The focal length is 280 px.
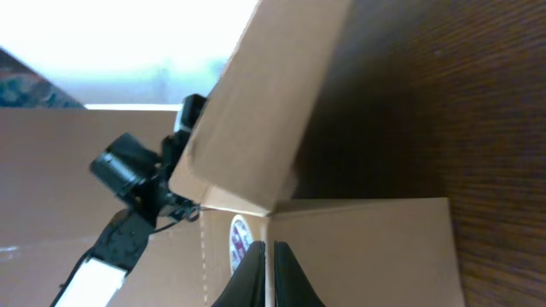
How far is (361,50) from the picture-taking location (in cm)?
19.9

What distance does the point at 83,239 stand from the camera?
2.623ft

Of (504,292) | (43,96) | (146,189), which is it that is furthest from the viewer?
(43,96)

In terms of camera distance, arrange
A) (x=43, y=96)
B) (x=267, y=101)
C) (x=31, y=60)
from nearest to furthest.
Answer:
(x=267, y=101)
(x=31, y=60)
(x=43, y=96)

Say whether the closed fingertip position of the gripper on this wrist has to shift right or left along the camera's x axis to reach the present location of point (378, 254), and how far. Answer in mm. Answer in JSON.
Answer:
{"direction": "right", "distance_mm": 47}

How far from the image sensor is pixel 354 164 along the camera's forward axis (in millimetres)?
211

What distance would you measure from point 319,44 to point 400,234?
0.091 metres

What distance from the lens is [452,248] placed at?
0.454 ft

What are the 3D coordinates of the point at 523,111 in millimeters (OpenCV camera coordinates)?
(103, -17, 112)

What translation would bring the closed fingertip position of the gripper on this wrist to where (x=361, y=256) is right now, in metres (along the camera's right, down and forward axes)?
(0.038, 0.008, 0.020)

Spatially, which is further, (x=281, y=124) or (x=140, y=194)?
(x=140, y=194)

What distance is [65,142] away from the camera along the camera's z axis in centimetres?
81.7

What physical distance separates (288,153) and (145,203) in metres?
0.342

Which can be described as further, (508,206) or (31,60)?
(31,60)

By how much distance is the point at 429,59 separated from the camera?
14.9 cm

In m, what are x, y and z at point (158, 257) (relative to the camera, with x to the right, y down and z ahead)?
(-0.325, 0.303, 0.797)

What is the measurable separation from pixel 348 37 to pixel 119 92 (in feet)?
2.240

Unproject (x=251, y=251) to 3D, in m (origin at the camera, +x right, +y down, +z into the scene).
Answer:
(-0.006, 0.030, 0.083)

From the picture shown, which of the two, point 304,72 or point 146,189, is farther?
point 146,189

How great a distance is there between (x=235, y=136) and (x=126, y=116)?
3.034ft

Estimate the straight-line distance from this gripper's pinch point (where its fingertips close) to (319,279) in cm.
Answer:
2.6

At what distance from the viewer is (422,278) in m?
0.128

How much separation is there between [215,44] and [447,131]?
0.408 metres

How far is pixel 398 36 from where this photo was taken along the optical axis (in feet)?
0.550

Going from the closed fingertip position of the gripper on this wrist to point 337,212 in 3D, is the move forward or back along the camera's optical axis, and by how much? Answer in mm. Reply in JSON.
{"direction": "forward", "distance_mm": 18}

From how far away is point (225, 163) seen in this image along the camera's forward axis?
92 mm

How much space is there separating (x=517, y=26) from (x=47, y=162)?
3.327 ft
